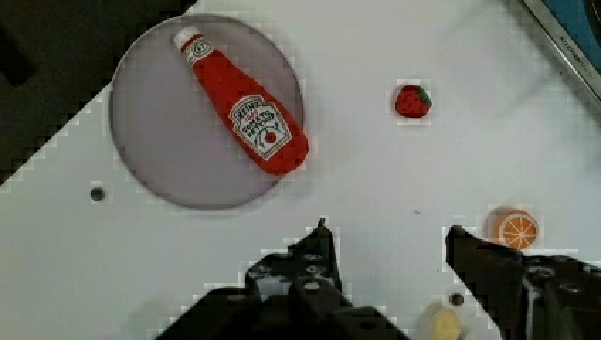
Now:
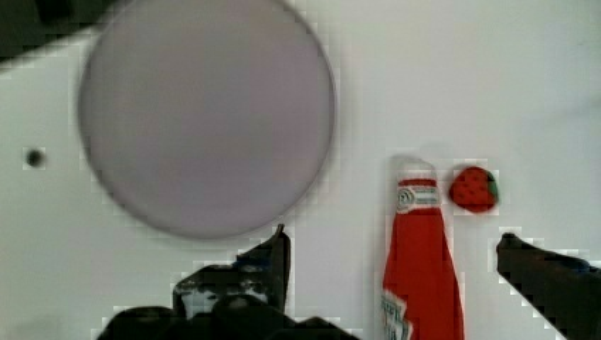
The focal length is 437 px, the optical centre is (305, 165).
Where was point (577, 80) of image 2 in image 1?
[471, 78]
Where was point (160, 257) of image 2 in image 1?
hidden
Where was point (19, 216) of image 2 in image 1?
[145, 305]
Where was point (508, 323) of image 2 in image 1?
hidden
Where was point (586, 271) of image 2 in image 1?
on the gripper
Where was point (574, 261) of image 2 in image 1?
on the gripper
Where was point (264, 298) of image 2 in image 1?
on the gripper
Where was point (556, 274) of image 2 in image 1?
on the gripper
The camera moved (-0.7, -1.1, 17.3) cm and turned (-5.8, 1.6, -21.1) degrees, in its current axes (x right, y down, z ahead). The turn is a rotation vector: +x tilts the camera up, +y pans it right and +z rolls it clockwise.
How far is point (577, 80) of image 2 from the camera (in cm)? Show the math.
Same point in image 1: (471, 78)
Lens distortion: small
With the camera's turn undone = (471, 78) rotated by (5.8, -1.6, 21.1) degrees = (489, 98)
Shift in x = 489 - 577 = -88 px
Pixels from centre = 489 - 305 = 184 px
Depth = (focal length × move right - pixels from centre × move ahead) / shift = (437 × (-0.7) - 184 × 17.3) / (-88) = (-305.9 - 3183.2) / (-88) = -3489.1 / (-88) = 39.6 cm
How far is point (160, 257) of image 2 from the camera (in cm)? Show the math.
Same point in image 1: hidden, so can't triangulate
Depth ≈ 39.2 cm
